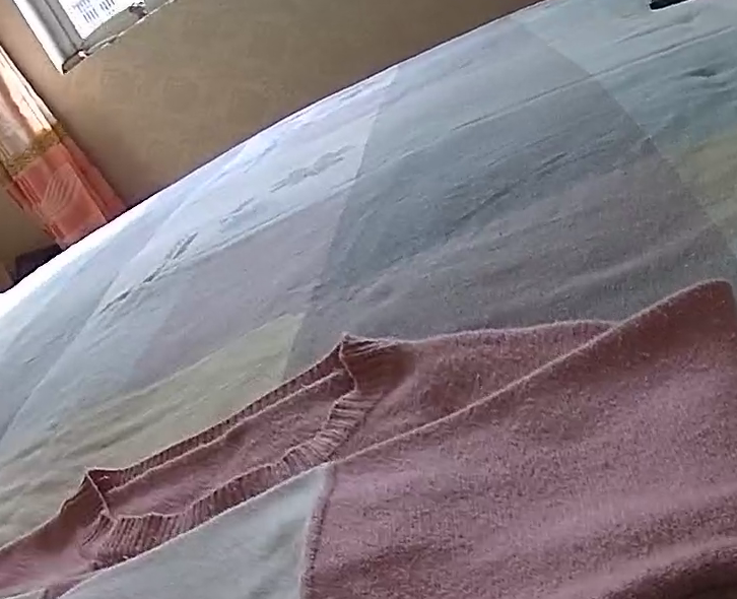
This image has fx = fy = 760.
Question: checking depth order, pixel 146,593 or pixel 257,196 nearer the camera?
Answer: Pixel 146,593 sits closer.

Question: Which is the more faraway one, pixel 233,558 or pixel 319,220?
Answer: Pixel 319,220.

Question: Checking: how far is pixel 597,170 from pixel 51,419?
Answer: Just about 18.2 inches.

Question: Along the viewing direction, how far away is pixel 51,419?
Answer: It's roughly 23.3 inches from the lens.

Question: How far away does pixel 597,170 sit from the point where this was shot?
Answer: It's about 17.8 inches away.

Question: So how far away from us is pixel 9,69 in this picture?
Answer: I'd say 92.9 inches.

